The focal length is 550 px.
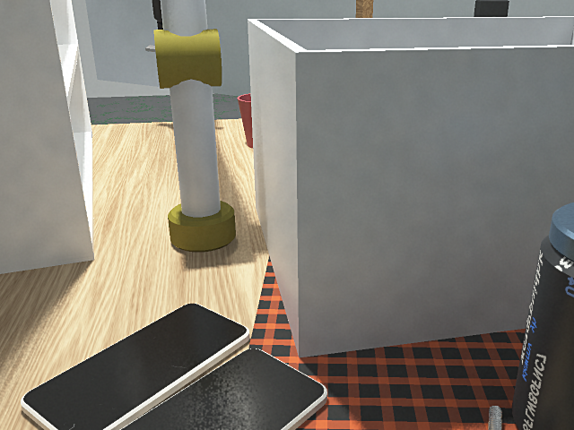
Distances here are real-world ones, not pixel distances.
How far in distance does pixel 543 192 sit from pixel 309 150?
0.583ft

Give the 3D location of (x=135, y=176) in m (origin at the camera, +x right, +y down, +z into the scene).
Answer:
(-0.215, -0.054, 0.804)

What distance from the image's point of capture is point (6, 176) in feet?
1.687

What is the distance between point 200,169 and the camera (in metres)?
0.556

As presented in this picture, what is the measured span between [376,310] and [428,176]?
10.8 cm

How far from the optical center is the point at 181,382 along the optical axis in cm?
38.4

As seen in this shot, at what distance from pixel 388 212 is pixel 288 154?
0.264 feet

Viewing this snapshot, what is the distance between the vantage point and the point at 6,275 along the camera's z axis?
54.2 cm

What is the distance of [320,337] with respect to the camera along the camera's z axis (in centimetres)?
40.8

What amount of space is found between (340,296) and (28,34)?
341mm

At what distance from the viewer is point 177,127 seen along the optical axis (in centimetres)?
54.4

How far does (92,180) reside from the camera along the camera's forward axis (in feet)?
2.579

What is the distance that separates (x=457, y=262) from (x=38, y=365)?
0.317 m

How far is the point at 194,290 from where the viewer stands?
0.508 metres

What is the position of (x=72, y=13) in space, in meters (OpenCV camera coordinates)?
(-0.352, -0.331, 0.931)

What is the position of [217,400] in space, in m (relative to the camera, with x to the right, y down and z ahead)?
(-0.045, 0.120, 0.361)

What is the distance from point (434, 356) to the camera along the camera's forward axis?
0.408 meters
